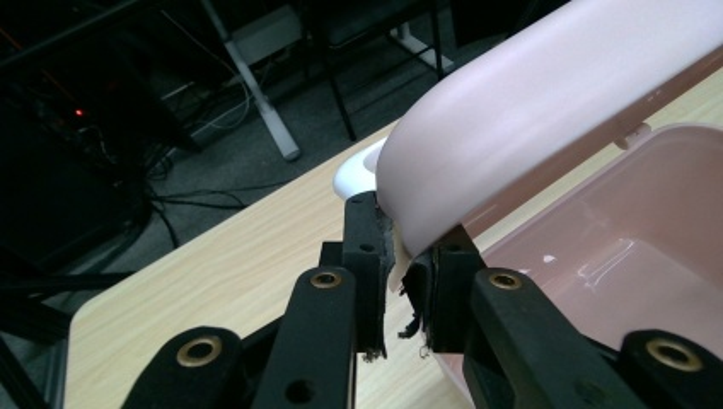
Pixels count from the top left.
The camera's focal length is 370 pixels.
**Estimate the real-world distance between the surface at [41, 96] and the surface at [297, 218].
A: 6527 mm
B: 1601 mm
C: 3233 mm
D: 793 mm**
B

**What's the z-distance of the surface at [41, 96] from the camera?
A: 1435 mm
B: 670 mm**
A

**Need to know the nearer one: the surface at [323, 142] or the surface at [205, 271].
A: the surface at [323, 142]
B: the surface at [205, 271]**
B

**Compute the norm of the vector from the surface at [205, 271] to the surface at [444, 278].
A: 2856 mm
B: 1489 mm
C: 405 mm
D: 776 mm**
C

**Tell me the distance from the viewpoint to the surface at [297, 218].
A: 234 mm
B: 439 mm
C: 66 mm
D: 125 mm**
B

